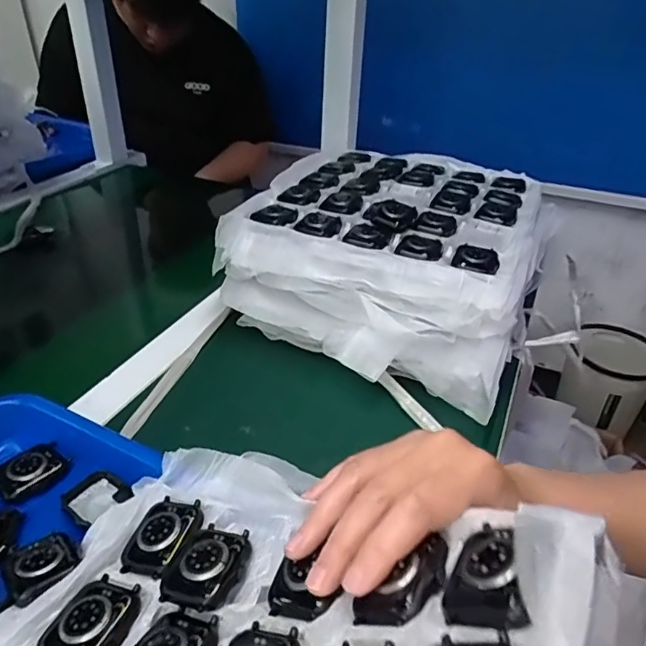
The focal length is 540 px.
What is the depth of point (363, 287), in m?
0.513
